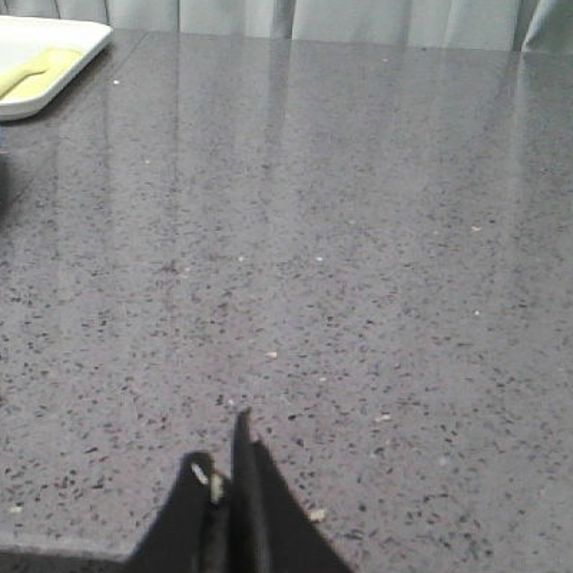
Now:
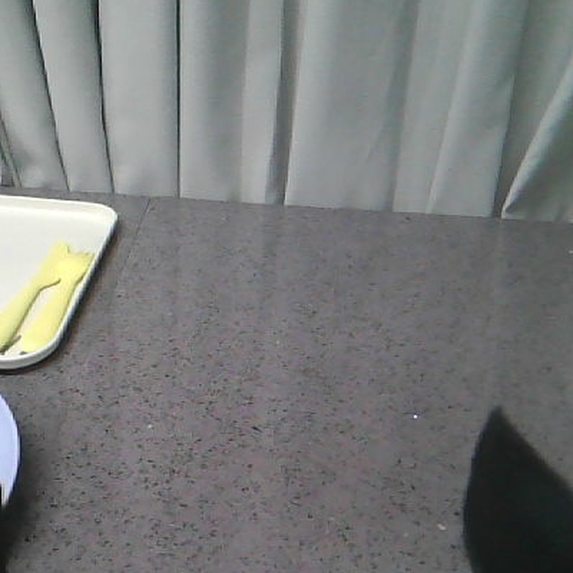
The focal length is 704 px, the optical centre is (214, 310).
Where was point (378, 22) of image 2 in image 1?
out of view
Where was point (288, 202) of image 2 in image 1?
[296, 37]
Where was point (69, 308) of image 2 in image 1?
[58, 80]
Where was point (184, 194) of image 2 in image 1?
[184, 28]
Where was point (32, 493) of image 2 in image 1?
[15, 198]
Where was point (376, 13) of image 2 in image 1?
out of view
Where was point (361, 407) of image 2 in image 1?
[381, 156]
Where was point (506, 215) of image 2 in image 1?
[527, 49]
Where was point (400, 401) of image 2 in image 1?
[423, 154]
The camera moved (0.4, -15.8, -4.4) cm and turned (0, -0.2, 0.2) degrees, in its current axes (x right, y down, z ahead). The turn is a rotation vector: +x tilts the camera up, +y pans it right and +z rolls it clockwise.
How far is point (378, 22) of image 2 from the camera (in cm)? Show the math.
In image 1: out of view, so can't triangulate
Estimated depth ≈ 64.5 cm
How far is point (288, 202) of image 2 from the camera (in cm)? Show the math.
In image 1: (296, 37)
Lens distortion: small
With the camera's turn undone = (296, 37) rotated by (0, 0.2, -0.2) degrees = (298, 37)
Disparity in y = 37 − 202 = -165 px
Pixels from centre = 37 − 310 = -273 px
Depth = (focal length × move down − pixels from centre × move ahead) / disparity = (704 × (-15.8) − (-273) × (-4.4)) / (-165) = (-11123.2 − 1201.2) / (-165) = -12324.4 / (-165) = 74.7 cm
